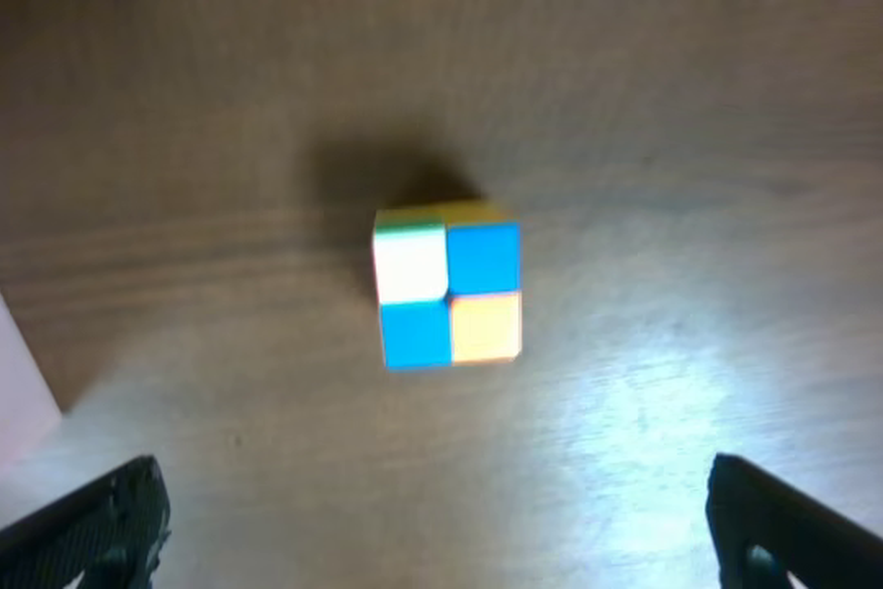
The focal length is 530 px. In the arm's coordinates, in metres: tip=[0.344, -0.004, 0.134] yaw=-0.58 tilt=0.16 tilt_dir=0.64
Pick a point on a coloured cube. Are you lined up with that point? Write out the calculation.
Coloured cube: at (445, 244)
Going straight down, the gripper lands at: (410, 316)
Offset right in the image ~ 0.012 m
Offset up in the image ~ 0.026 m
Image right, in the arm's axes = (cos(yaw), sin(yaw)) = (cos(-0.58), sin(-0.58)) = (0.836, -0.548)
Image up, in the arm's axes = (-sin(yaw), cos(yaw)) = (0.548, 0.836)
Move = offset right * image right + offset up * image up = 0.012 * (0.836, -0.548) + 0.026 * (0.548, 0.836) = (0.024, 0.015) m
New position = tip + move = (0.344, -0.004) + (0.024, 0.015) = (0.368, 0.011) m
Distance to move = sqrt(0.024**2 + 0.015**2) = 0.028 m
Lined up (within 0.02 m)? 0.028 >= 0.02, so no
